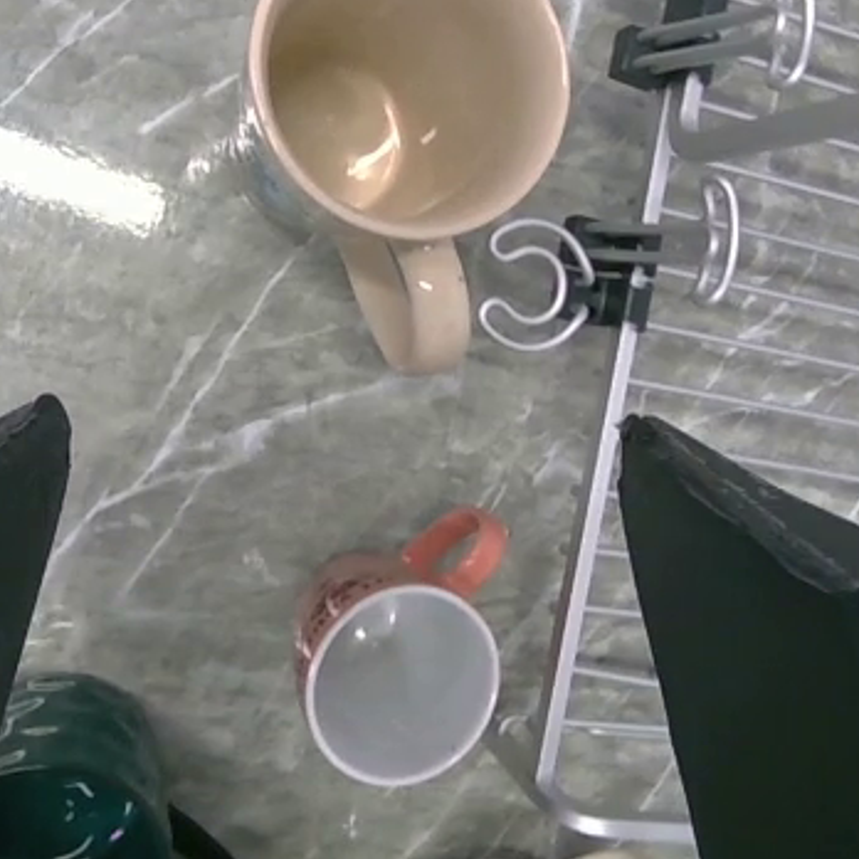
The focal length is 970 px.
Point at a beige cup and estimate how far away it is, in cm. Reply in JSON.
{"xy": [408, 65], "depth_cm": 37.0}
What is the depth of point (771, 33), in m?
0.32
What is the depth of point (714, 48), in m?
0.34
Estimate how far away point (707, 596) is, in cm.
10.9
